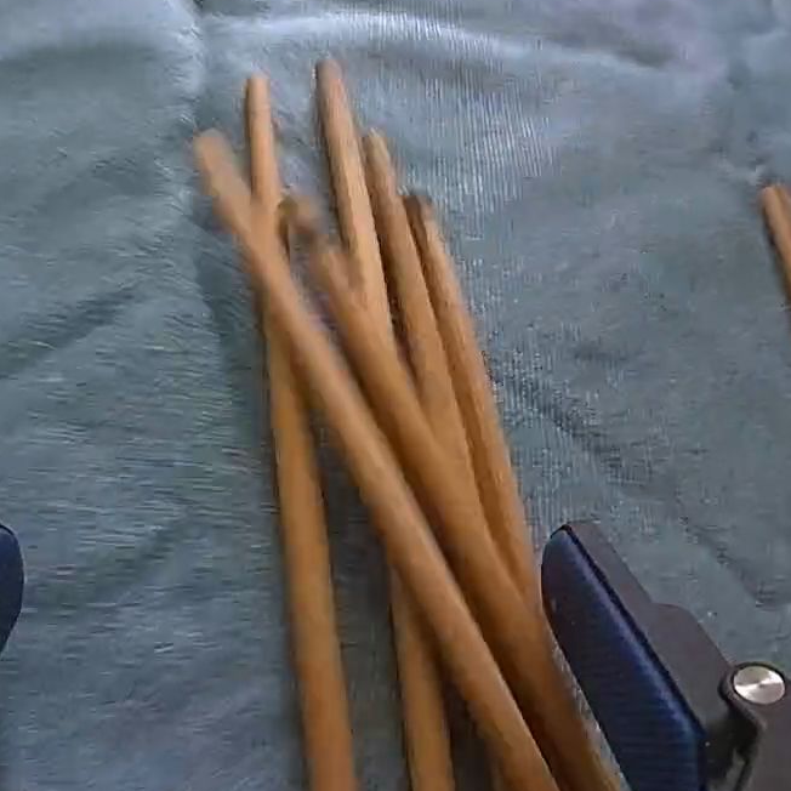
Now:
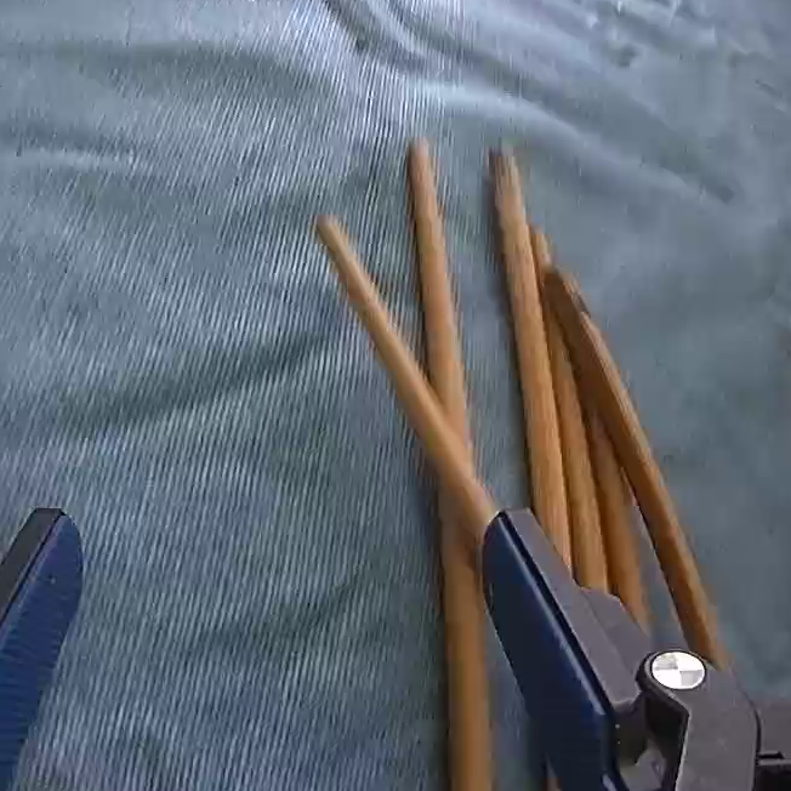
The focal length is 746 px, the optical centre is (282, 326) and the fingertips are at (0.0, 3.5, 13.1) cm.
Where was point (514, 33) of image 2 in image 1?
out of view
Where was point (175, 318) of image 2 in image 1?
out of view
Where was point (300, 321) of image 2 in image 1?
[117, 278]
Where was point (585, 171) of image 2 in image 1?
[461, 66]
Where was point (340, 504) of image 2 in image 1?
[155, 447]
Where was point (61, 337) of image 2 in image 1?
out of view
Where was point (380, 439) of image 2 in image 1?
[204, 375]
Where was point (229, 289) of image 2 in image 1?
[47, 261]
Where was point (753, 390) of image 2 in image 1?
[707, 258]
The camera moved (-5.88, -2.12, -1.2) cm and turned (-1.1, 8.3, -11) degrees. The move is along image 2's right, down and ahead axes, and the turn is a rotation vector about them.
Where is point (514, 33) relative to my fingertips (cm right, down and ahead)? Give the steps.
Same point in image 1: out of view, so can't triangulate
Estimated depth ≈ 24.3 cm
Right of the camera ≈ 8.3 cm
Down from the camera ≈ -10.5 cm
Offset = (right, down, depth) - fingertips = (8.3, -10.5, 24.3) - (0.0, 3.5, 13.1) = (8.3, -14.0, 11.2) cm
If I closed now, would that point be between the fingertips? no
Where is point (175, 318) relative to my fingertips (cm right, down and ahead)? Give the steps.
Same point in image 1: out of view, so can't triangulate
Estimated depth ≈ 15.4 cm
Right of the camera = (x - centre x) * depth / focal length = (175 - 282) * 15.4 / 746 = -2.2 cm
Down from the camera = (y - centre y) * depth / focal length = (318 - 326) * 15.4 / 746 = -0.2 cm
Offset = (right, down, depth) - fingertips = (-2.2, -0.2, 15.4) - (0.0, 3.5, 13.1) = (-2.2, -3.7, 2.3) cm
If I closed now, would that point be between the fingertips? no
